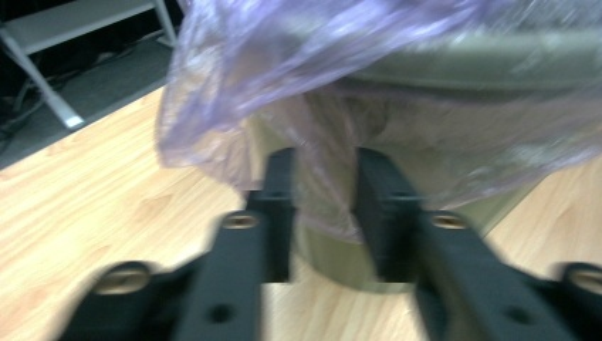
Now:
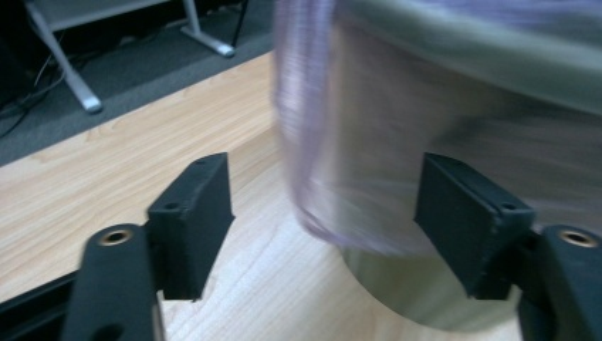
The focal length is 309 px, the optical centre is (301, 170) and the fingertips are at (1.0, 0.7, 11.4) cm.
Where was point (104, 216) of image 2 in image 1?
[64, 223]
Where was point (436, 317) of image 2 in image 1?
[366, 282]
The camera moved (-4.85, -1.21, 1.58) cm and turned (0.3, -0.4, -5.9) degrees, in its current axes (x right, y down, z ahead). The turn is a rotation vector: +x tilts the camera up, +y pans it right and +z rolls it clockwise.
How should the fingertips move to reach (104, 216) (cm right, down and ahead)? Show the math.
Same point in image 1: (64, 223)
Lens distortion: small
Corrected for the turn = (64, 223) rotated by (-0.3, 0.4, 5.9) degrees = (63, 200)
Parallax in x = 63 − 104 = -41 px
Pixels from centre = 63 − 301 = -238 px
Depth = (focal length × move right − pixels from centre × move ahead) / parallax = (309 × (-4.85) − (-238) × 1.58) / (-41) = (-1498.65 − (-376.04)) / (-41) = -1122.61 / (-41) = 27.4 cm
Right of the camera = (x − centre x) × depth / focal length = (104 − 301) × 27.4 / 309 = -17.5 cm
Down from the camera = (y − centre y) × depth / focal length = (216 − 170) × 27.4 / 309 = 4.1 cm
From the fingertips = (right, down, depth) − fingertips = (-17.5, 4.1, 27.4) − (1.0, 0.7, 11.4) = (-18.5, 3.4, 16.0) cm
Between the fingers? no
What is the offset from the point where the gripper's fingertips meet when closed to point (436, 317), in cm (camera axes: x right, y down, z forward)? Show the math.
Same point in image 1: (366, 282)
Lens distortion: small
Corrected for the turn = (366, 282) rotated by (-0.3, 0.4, 5.9) degrees = (356, 290)
Parallax in x = 356 − 436 = -80 px
Pixels from centre = 356 − 301 = 55 px
Depth = (focal length × move right − pixels from centre × move ahead) / parallax = (309 × (-4.85) − 55 × 1.58) / (-80) = (-1498.65 − 86.9) / (-80) = -1585.55 / (-80) = 19.8 cm
Right of the camera = (x − centre x) × depth / focal length = (436 − 301) × 19.8 / 309 = 8.7 cm
Down from the camera = (y − centre y) × depth / focal length = (317 − 170) × 19.8 / 309 = 9.4 cm
From the fingertips = (right, down, depth) − fingertips = (8.7, 9.4, 19.8) − (1.0, 0.7, 11.4) = (7.7, 8.7, 8.4) cm
Between the fingers? no
